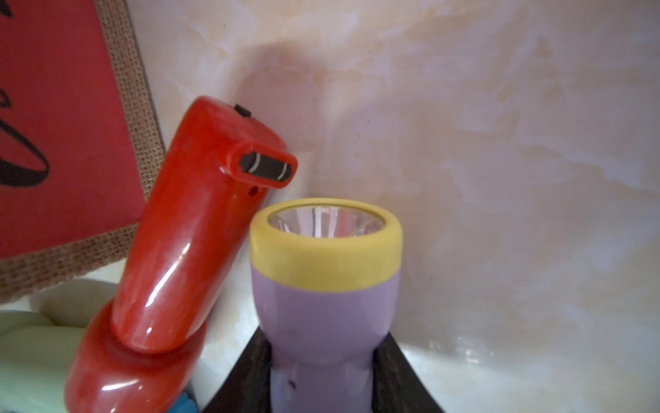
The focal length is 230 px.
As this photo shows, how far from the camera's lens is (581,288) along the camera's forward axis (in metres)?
0.076

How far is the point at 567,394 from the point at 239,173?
0.434 ft

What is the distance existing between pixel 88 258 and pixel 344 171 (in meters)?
0.105

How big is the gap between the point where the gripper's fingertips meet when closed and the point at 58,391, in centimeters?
12.3

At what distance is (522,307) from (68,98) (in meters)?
0.184

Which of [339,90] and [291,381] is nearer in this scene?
[291,381]

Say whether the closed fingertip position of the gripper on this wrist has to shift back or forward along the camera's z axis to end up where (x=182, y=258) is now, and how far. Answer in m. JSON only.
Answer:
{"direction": "back", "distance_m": 0.019}

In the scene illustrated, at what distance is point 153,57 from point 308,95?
77mm

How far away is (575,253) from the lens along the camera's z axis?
0.246ft

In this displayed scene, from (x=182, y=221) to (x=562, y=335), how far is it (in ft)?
0.433

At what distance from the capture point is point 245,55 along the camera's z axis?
0.094m

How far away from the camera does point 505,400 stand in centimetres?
8.7

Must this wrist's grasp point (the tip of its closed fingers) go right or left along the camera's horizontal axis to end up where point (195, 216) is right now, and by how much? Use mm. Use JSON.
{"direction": "left", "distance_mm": 40}

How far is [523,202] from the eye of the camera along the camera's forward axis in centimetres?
7.7

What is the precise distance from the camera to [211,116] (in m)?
0.066

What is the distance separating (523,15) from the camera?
0.230 ft

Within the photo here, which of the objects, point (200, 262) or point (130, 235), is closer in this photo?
point (200, 262)

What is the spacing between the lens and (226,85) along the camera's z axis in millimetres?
98

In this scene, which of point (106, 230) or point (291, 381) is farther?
point (106, 230)

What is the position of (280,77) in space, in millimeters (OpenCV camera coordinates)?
(-16, -44, 92)

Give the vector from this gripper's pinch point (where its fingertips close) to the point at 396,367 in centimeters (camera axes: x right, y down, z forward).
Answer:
(2.1, -0.5, -2.8)

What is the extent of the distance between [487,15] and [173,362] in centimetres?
15.9

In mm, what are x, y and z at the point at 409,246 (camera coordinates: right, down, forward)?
(34, 17, 88)

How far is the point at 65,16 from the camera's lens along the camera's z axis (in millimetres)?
93

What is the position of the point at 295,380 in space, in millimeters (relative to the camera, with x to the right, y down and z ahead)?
(-8, 48, 66)
